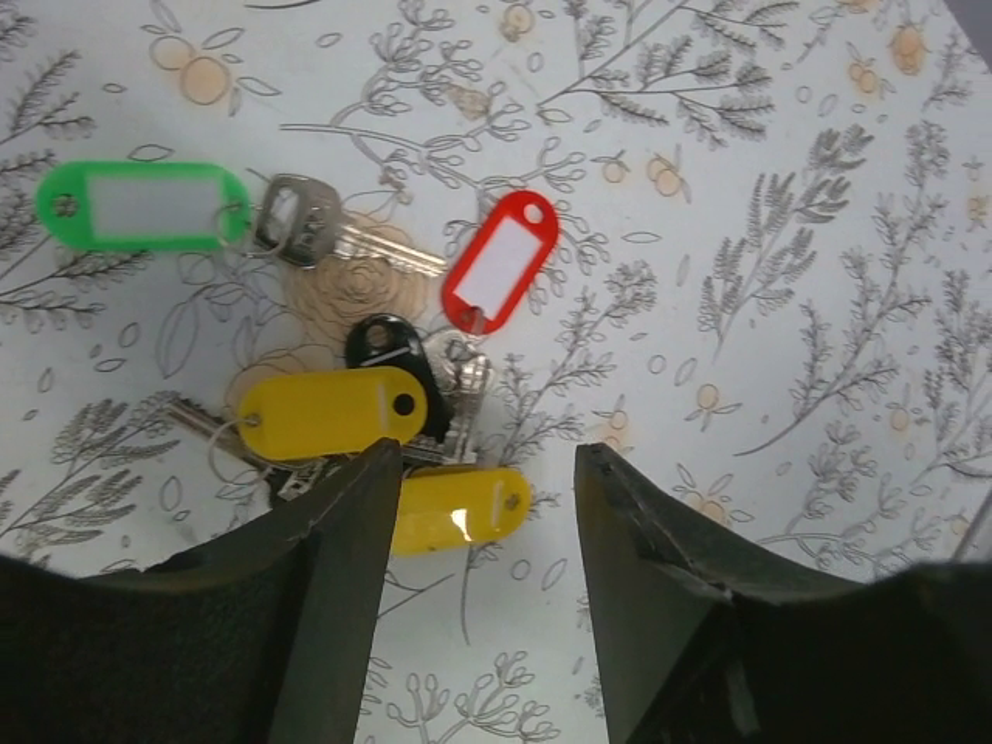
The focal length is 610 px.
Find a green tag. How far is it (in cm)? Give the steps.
Position in the image: (141, 206)
Edges: (144, 161), (144, 251)
Size in the image = 251 - 161 = 90 px
Physical size ~ 2.3 cm
Distance from the camera = focal length * physical size / size in the image = 610 * 2.3 / 90 = 15.6 cm
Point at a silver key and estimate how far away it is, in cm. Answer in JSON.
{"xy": [303, 222], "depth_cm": 16.5}
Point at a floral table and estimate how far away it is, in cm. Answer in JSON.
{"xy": [777, 233], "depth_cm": 21.5}
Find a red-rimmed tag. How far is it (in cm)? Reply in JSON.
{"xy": [502, 261], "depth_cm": 18.2}
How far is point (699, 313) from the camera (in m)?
0.205
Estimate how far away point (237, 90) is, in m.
0.161
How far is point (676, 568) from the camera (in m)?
0.075
